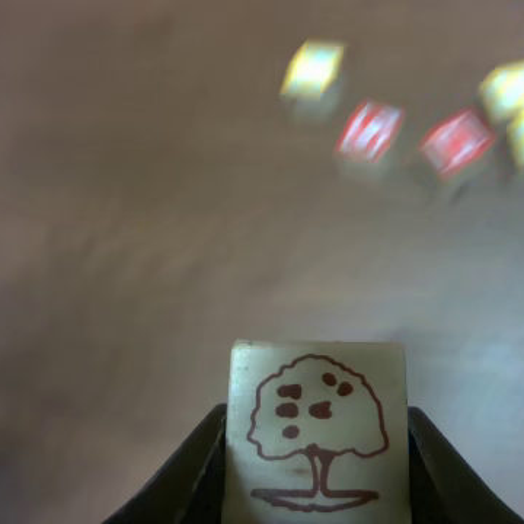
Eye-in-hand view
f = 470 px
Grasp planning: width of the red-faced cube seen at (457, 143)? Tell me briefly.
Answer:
Just about 43 millimeters.
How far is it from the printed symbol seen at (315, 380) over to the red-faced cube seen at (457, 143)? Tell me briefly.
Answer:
It's about 237 millimeters.
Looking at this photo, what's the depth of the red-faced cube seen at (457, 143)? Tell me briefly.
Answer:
It's roughly 285 millimeters from the lens.
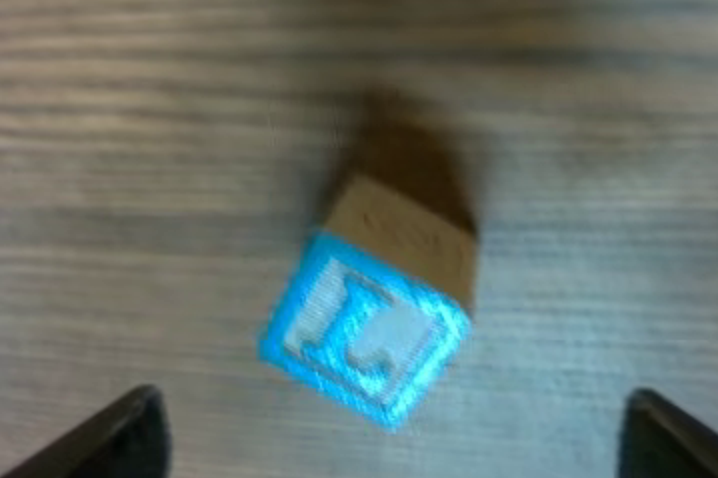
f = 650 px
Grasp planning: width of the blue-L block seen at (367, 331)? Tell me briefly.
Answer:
Just about 29 millimeters.
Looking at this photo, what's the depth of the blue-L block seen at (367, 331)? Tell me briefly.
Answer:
It's roughly 110 millimeters from the lens.
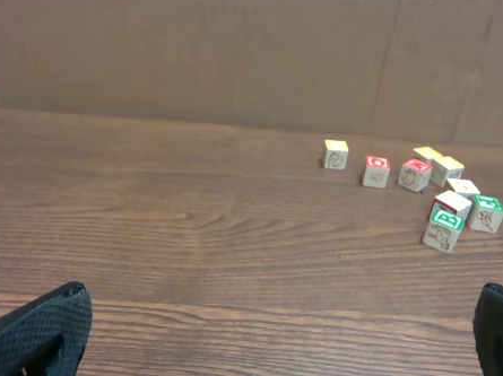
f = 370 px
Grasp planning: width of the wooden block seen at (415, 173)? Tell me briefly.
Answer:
Just about 35 millimeters.
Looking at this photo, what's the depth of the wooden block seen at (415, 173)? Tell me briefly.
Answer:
It's roughly 466 millimeters from the lens.
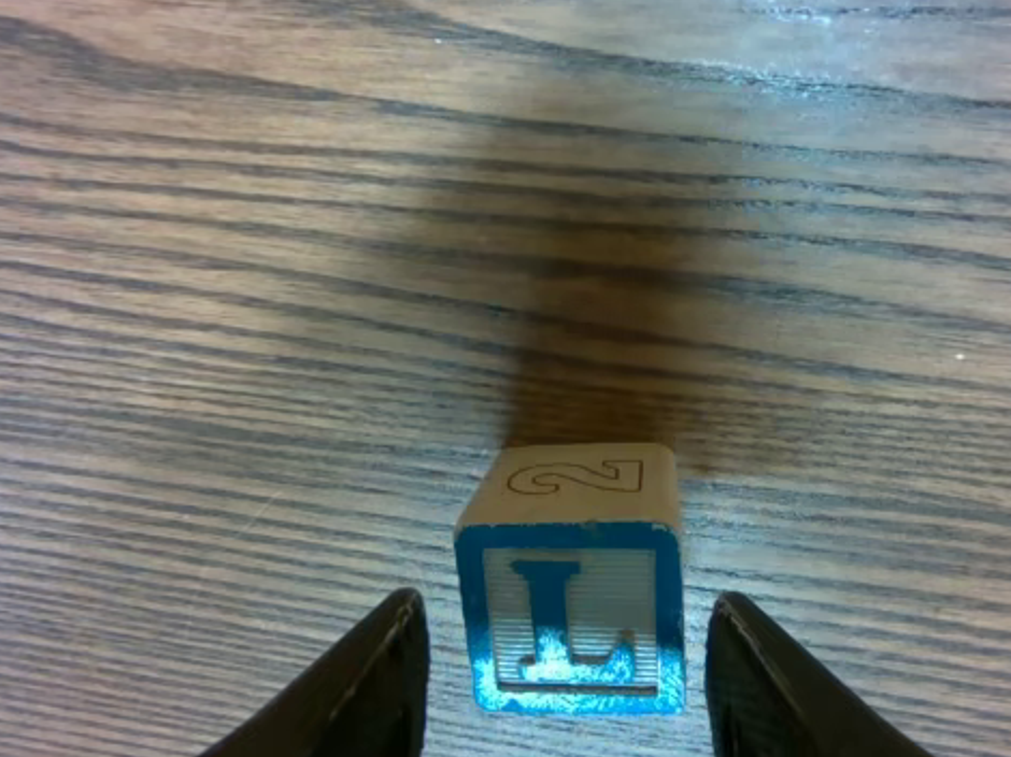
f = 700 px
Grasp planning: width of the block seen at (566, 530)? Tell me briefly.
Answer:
Just about 29 millimeters.
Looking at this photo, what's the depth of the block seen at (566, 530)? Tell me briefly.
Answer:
It's roughly 90 millimeters from the lens.
